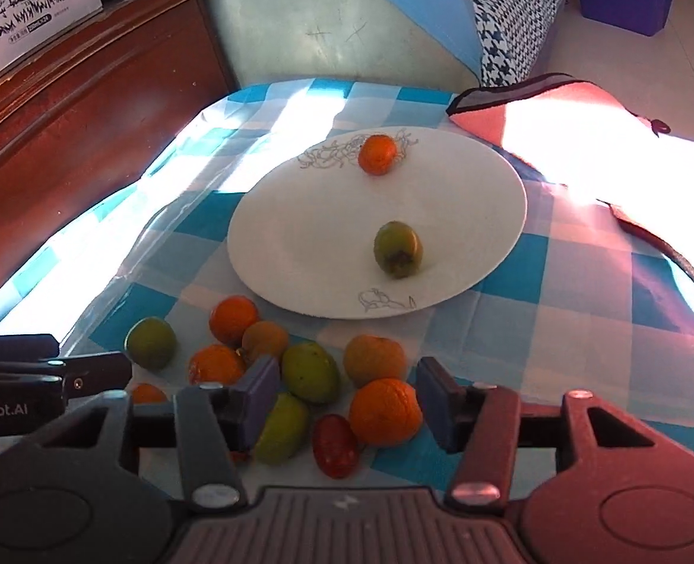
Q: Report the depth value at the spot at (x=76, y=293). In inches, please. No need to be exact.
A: approx. 13 in
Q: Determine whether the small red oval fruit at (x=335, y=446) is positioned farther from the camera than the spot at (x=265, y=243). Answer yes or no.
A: no
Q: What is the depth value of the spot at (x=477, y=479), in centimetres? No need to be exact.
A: approx. 6 cm
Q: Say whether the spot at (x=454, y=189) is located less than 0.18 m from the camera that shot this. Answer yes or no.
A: no
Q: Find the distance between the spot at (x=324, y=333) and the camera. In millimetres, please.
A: approx. 248 mm
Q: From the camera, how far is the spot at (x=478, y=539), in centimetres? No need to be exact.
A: approx. 5 cm
